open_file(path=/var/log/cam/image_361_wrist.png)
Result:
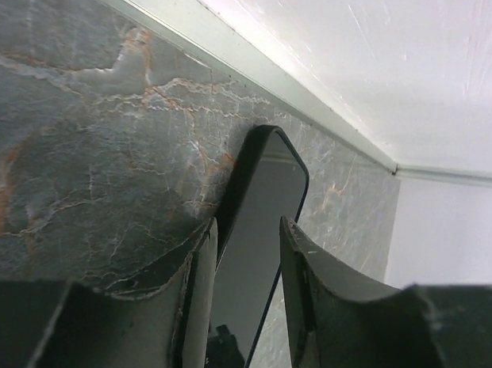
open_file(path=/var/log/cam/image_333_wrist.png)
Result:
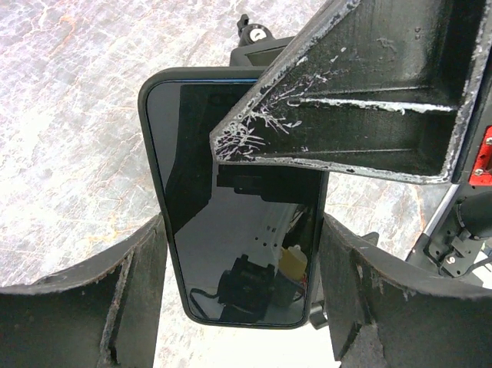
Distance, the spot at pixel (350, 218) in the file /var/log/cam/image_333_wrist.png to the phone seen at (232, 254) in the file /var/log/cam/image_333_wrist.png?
Just about 0.306 metres.
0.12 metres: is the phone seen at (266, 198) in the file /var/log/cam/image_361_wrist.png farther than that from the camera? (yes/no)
Yes.
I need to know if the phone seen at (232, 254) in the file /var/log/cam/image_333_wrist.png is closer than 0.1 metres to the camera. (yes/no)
No.
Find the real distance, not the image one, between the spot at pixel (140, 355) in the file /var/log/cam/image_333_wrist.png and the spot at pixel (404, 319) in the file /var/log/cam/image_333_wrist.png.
Close to 0.086 metres.
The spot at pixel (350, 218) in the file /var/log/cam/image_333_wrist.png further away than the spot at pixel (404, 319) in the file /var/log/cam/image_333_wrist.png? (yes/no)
Yes.
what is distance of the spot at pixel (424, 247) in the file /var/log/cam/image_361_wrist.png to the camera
About 0.714 metres from the camera.
